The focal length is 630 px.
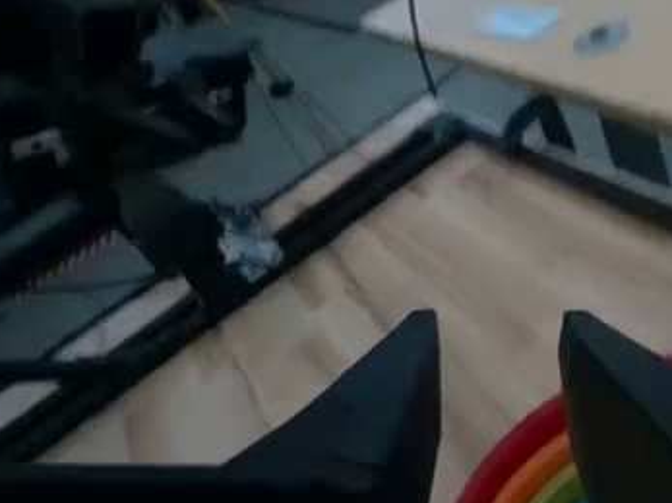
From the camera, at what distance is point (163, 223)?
71.0cm

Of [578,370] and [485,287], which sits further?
[485,287]

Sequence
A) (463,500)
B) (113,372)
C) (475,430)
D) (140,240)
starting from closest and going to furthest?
(463,500) → (475,430) → (140,240) → (113,372)

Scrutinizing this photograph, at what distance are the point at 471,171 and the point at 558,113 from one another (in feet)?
0.424

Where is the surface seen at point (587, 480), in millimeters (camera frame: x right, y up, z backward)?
(37, -34, -88)

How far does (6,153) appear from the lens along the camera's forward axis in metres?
0.401

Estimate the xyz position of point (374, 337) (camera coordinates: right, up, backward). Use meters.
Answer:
(0.041, -0.086, -0.635)

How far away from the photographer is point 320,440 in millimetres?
65

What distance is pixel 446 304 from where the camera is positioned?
61.7 cm

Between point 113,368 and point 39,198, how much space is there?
1.335 ft

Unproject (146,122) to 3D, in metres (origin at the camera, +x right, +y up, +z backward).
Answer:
(-0.116, 0.081, -0.417)

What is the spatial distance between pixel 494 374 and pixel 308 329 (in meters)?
0.241

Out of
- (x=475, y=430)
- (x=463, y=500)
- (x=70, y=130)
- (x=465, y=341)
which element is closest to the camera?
(x=463, y=500)

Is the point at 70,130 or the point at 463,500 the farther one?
the point at 70,130

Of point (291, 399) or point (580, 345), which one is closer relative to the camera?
point (580, 345)

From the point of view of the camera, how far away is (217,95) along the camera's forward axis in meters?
0.501

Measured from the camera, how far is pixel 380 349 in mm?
90

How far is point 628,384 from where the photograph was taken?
0.239ft

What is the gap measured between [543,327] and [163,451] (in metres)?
0.399

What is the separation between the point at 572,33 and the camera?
2.756 feet

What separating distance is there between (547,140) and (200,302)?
1.523 feet

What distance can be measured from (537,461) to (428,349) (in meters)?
0.285

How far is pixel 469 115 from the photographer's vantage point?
848 mm
